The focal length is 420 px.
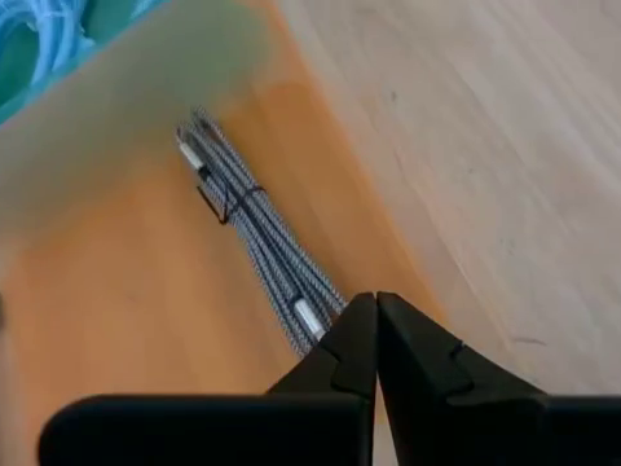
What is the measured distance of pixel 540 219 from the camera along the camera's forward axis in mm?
169

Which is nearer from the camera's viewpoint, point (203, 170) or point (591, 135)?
point (591, 135)

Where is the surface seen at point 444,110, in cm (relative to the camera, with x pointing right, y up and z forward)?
(6.3, 5.7, 19.4)

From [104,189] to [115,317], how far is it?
0.08m

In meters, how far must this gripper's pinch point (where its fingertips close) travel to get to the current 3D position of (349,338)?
0.03

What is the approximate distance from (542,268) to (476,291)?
2.7 centimetres

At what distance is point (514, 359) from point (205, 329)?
144 millimetres

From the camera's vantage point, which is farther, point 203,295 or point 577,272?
point 203,295

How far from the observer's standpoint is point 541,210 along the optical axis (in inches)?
6.66

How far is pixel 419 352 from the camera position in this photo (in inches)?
2.76

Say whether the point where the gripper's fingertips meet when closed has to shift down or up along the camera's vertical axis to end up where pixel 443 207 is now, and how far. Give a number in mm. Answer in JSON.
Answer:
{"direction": "up", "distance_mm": 31}

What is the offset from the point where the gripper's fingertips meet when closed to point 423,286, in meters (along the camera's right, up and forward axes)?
(0.033, -0.004, 0.072)

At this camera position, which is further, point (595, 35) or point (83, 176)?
point (83, 176)

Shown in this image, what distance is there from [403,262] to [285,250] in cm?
5.4

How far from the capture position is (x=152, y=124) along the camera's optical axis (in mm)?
239

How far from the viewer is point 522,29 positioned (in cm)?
18.9

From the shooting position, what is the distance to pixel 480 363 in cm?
6.6

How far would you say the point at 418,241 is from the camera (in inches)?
7.28

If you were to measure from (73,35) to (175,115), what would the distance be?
0.08 meters

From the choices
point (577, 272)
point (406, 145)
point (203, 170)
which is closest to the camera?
point (577, 272)

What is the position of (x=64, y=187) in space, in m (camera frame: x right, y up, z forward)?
(-0.147, 0.027, 0.256)

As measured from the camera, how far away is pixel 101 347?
23.4 centimetres

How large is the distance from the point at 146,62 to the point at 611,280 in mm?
229

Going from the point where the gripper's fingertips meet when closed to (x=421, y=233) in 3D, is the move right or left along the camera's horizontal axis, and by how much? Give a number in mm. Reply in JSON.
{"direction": "right", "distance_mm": 34}

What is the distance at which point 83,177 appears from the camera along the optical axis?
0.26 meters

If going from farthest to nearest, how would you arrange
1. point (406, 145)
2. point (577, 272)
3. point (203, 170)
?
point (203, 170) > point (406, 145) > point (577, 272)

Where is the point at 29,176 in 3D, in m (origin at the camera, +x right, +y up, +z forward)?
(-0.159, 0.032, 0.244)
